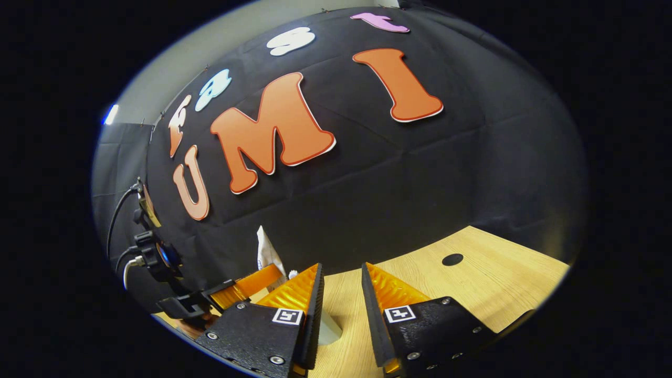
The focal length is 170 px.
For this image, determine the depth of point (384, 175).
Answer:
I'd say 40 cm.
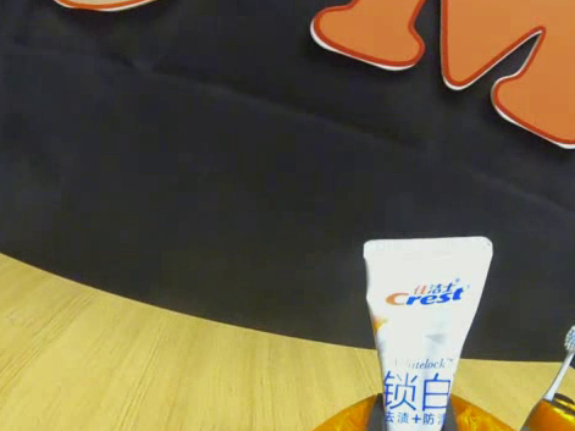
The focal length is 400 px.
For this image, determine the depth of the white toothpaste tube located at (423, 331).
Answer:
I'd say 11 cm.
